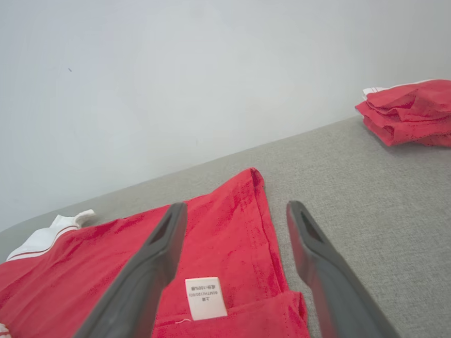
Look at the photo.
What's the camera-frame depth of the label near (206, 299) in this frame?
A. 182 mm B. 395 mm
A.

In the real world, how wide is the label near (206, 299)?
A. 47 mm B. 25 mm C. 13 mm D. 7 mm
B.

